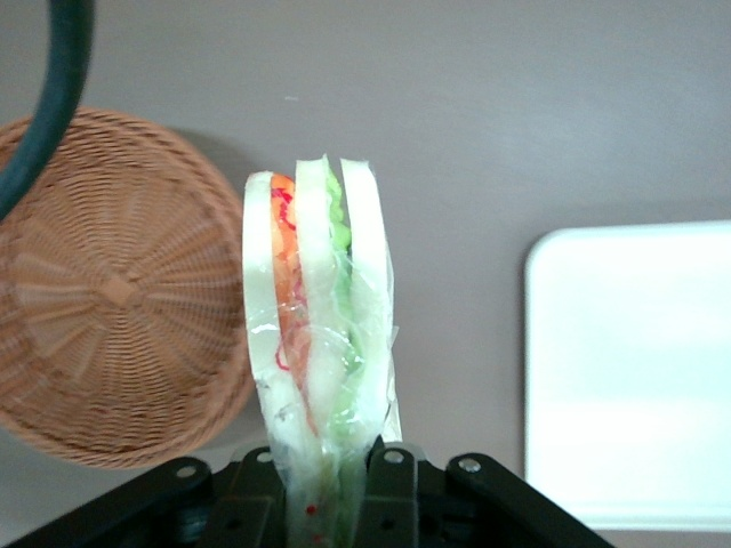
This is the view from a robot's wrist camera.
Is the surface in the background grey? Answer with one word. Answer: Yes
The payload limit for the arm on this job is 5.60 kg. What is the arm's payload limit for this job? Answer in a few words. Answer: 5.60 kg
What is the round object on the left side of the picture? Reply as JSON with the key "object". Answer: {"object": "wicker basket"}
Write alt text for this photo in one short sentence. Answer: A black gripper holds a wrapped sandwich between a round woven basket and a white tray.
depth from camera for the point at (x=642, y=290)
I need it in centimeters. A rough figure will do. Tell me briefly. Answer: It's about 36 cm away.
